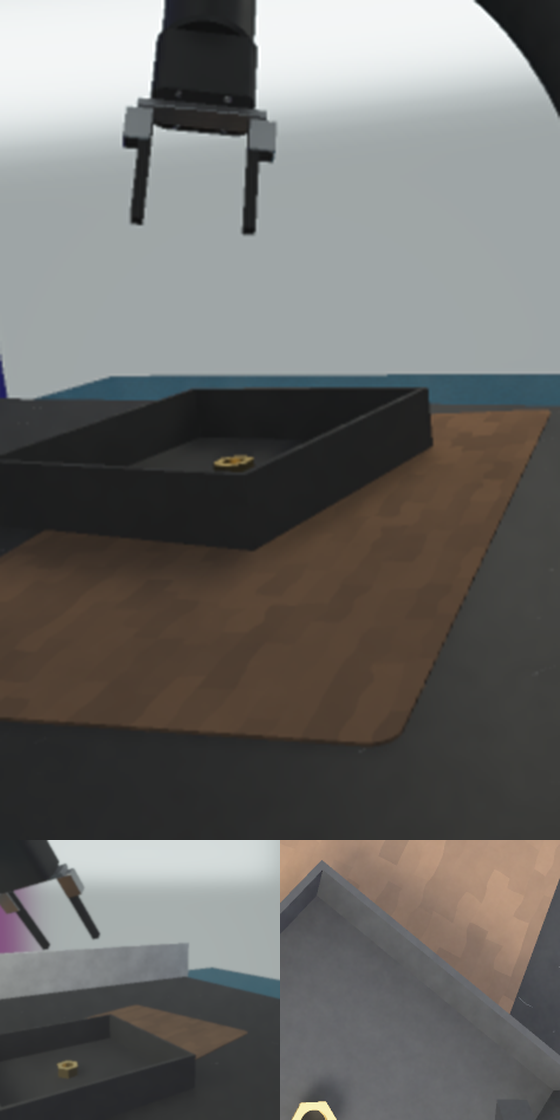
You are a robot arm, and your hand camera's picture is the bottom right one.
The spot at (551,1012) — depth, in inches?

15.6 in

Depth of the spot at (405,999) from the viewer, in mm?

361 mm

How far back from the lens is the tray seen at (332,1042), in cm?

34.1 cm

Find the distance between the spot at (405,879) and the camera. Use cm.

38.6 cm

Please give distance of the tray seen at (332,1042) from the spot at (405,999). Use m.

0.059 m

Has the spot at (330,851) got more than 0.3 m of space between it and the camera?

yes

